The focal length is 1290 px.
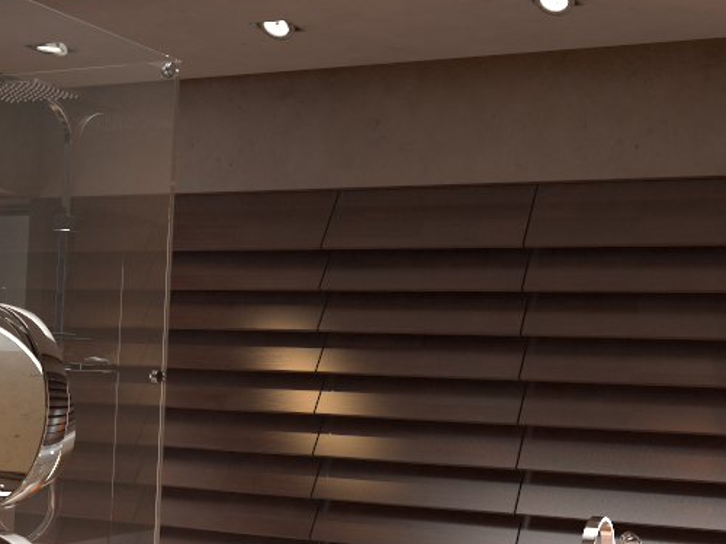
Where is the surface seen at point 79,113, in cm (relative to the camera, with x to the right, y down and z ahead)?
(-87, -49, 402)

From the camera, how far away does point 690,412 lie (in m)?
5.13

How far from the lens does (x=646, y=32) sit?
497 centimetres

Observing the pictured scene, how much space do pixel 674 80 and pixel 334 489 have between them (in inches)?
91.5

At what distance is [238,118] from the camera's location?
627cm

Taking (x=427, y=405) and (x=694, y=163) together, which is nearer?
(x=694, y=163)

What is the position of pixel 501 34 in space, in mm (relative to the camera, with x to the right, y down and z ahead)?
(548, -937, 5088)

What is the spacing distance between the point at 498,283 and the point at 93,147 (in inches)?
81.6

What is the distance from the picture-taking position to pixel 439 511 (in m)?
5.63

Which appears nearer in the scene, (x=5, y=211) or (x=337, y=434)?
(x=5, y=211)

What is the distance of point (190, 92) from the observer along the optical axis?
6411 millimetres

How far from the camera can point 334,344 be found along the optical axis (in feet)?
19.4

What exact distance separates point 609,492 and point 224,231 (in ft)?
7.30

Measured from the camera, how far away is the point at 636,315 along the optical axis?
17.3ft

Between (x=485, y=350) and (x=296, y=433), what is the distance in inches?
39.5

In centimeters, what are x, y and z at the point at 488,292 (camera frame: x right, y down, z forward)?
(55, 9, 563)

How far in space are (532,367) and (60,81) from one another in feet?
7.92

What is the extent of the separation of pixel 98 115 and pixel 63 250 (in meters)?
0.46

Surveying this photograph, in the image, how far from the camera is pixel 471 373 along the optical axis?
218 inches

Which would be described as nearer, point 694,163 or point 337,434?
point 694,163

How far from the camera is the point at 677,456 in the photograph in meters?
5.14

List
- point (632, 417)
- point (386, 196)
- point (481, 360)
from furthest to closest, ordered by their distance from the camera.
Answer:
point (386, 196) > point (481, 360) > point (632, 417)

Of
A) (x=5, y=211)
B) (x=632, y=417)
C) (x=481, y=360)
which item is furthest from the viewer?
(x=481, y=360)
